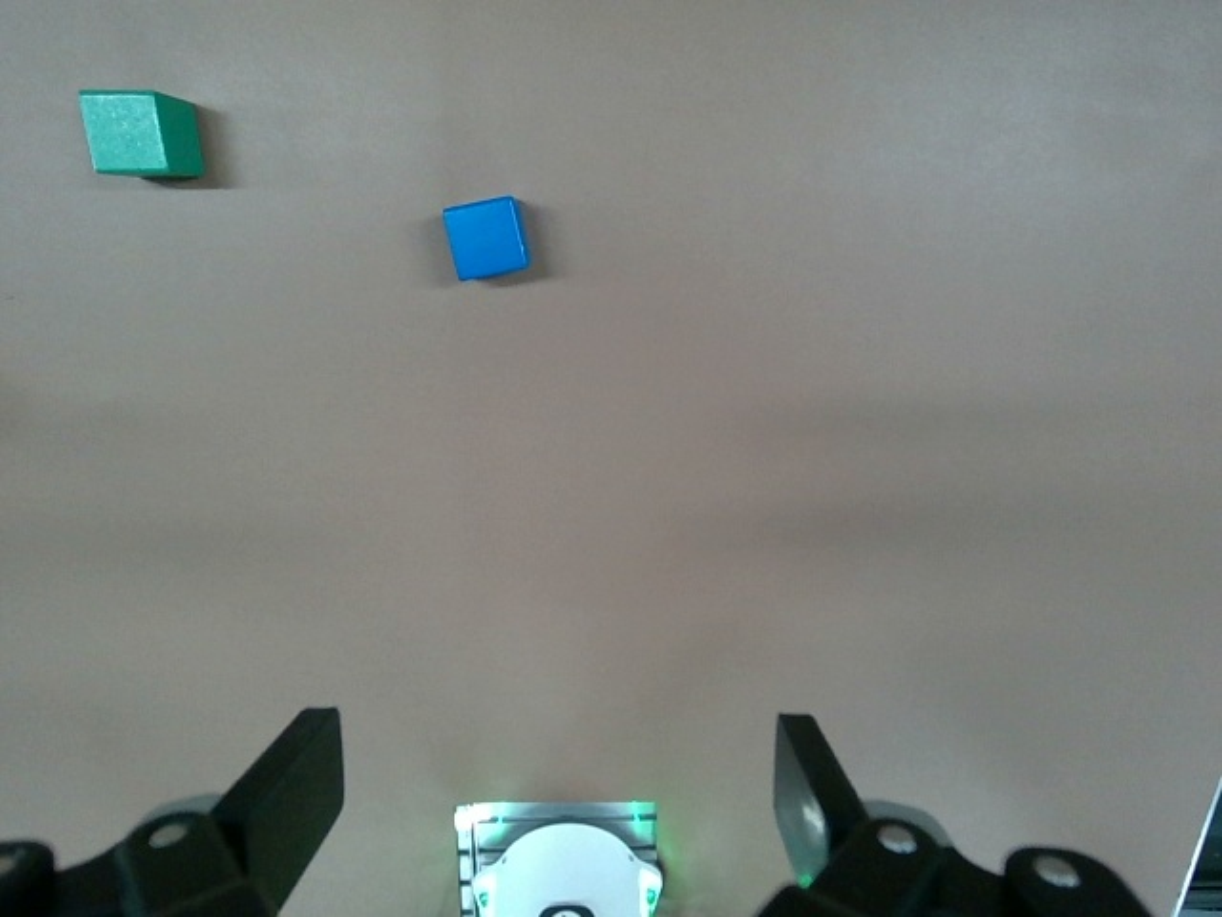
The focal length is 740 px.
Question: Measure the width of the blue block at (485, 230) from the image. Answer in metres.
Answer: Best guess: 0.052 metres.

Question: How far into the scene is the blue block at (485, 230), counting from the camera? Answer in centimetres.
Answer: The blue block at (485, 230) sits about 51.0 centimetres away.

